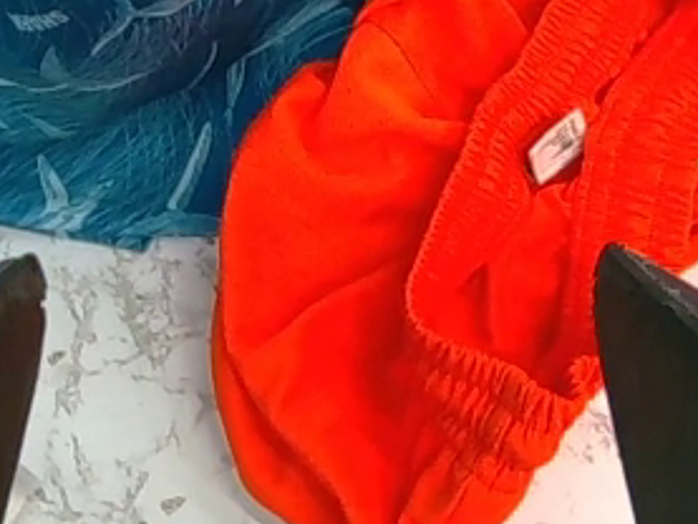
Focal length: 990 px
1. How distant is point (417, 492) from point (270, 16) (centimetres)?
I'd say 21.6 centimetres.
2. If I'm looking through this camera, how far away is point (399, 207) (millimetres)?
About 435 millimetres from the camera.
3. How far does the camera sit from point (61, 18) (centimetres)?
That's 33.0 centimetres.
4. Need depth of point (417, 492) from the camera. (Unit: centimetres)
Approximately 40.2 centimetres.
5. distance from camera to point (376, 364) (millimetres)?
I'd say 428 millimetres.
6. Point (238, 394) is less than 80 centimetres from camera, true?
Yes
